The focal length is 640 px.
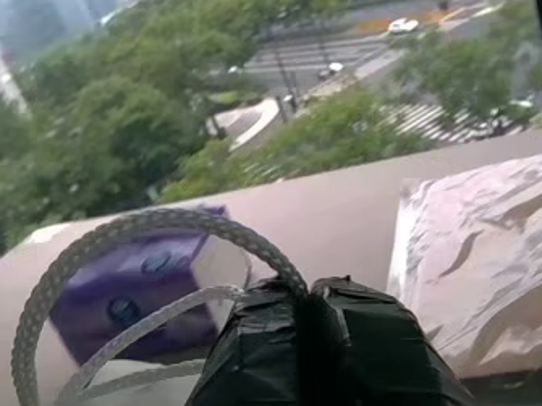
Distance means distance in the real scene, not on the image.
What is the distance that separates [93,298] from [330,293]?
1.151 ft

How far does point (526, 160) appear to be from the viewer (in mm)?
418

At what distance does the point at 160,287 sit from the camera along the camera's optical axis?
39.6 centimetres

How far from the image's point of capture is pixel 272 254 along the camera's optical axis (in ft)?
0.340

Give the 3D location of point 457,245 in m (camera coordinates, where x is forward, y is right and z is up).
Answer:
(0.362, 0.103, -0.024)

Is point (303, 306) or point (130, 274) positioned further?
point (130, 274)

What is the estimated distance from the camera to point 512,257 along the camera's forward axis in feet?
1.037

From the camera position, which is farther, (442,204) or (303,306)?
(442,204)

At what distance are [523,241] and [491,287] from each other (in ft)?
0.114

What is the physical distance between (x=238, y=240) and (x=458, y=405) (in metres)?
0.052

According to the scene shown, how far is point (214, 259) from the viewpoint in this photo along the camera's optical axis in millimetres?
404

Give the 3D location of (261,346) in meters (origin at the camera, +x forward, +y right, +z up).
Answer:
(0.073, -0.001, -0.016)

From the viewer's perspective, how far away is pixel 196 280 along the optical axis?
0.388 metres

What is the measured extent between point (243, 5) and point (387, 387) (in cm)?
105.3

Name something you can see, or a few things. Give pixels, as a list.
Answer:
- cord (60, 272)

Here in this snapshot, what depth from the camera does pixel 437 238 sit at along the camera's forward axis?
1.260ft

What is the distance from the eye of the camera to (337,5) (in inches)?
39.87
